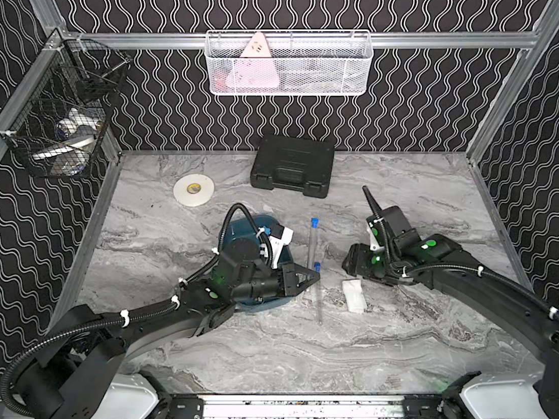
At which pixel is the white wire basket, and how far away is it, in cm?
(240, 62), 92.4 cm
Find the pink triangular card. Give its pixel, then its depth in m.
(256, 68), 0.880 m
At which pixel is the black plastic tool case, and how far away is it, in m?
(305, 166), 1.131 m
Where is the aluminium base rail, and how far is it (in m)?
(361, 412), 0.772 m
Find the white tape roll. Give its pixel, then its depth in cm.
(193, 190), 113.5 cm
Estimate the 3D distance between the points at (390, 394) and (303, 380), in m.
0.18
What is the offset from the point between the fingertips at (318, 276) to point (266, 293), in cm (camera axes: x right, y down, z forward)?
-10.6, 1.7, -6.9
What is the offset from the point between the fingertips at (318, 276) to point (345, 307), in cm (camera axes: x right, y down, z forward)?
7.8, 10.1, 11.9
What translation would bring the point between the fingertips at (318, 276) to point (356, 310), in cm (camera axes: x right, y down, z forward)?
10.4, 10.7, 11.8
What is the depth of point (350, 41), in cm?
92.9
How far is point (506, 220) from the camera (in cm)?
109.9
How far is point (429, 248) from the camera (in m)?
0.61
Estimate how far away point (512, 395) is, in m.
0.54
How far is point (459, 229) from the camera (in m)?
1.05
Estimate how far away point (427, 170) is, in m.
1.20
